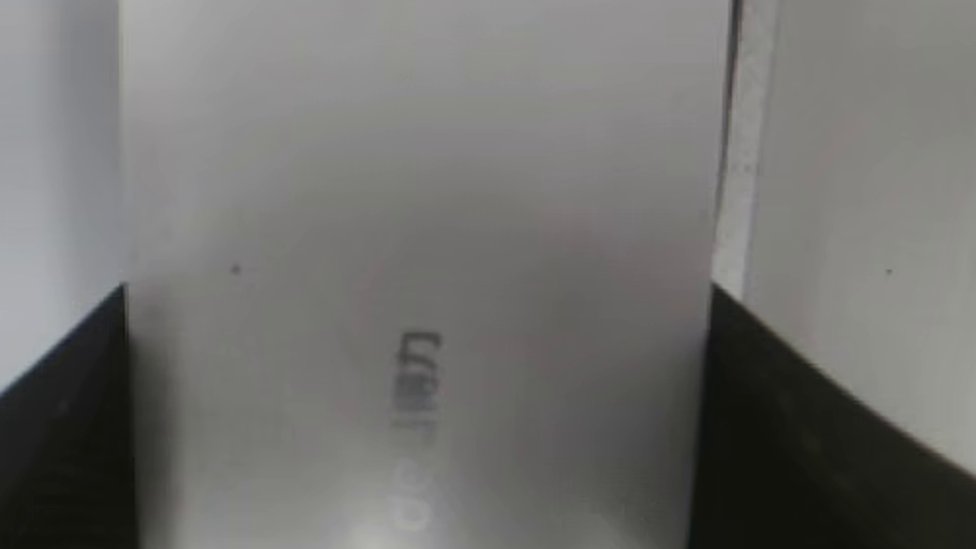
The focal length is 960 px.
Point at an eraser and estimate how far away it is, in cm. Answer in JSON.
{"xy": [416, 137], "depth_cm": 9.3}
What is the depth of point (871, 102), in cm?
13.7
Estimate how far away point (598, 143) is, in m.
0.094
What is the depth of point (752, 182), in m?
0.140
